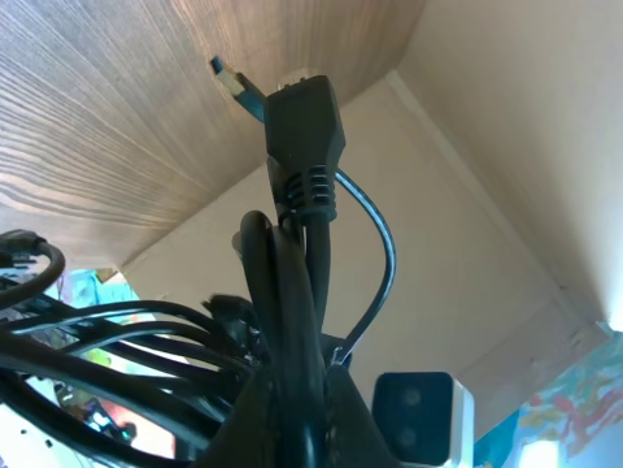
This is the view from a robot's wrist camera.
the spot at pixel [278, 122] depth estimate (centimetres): 12
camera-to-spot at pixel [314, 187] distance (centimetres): 11
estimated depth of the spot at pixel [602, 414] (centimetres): 239
